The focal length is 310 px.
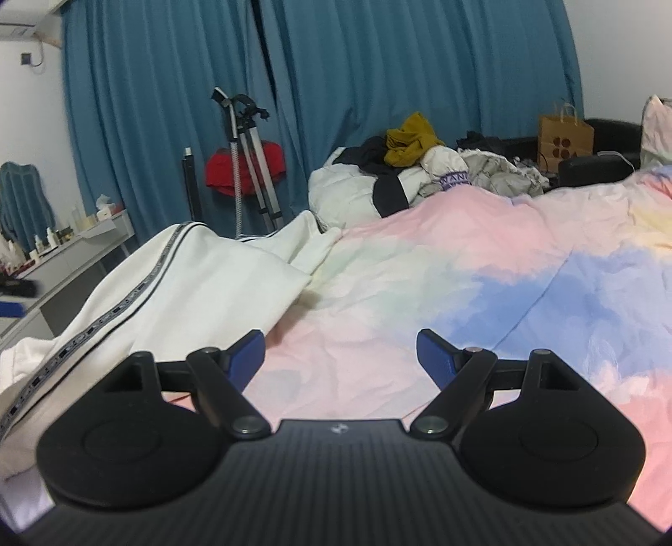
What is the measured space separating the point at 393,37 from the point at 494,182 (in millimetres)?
921

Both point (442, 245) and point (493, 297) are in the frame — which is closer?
point (493, 297)

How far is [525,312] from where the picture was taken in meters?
0.323

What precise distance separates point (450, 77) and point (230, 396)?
5.605 ft

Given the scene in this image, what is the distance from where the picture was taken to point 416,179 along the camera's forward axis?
1.091 m

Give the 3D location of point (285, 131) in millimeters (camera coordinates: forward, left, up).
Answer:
(1470, 289, 664)

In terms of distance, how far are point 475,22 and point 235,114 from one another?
51.79 inches

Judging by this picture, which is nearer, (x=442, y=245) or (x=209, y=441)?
(x=209, y=441)

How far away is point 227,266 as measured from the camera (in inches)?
14.96

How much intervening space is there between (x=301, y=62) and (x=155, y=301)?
1.439 metres

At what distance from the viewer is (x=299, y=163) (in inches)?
60.53

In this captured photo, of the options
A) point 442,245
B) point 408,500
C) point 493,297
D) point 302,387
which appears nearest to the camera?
point 408,500

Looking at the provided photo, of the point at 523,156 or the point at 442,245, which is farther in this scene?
the point at 523,156

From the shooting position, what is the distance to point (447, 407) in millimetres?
64

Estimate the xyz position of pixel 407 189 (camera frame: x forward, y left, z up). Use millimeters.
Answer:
(1081, -229, 263)

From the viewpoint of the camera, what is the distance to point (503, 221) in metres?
0.484

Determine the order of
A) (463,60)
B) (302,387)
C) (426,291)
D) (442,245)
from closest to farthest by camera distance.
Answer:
(302,387) → (426,291) → (442,245) → (463,60)

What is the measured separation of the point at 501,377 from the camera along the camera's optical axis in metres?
0.082

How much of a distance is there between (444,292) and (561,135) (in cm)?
139.9

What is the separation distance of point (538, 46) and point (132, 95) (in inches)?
92.19

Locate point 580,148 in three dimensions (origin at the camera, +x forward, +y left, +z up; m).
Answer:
(1.141, -1.168, 0.565)

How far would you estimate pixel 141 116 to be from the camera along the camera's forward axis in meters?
1.380

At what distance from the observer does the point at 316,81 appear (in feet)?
4.481
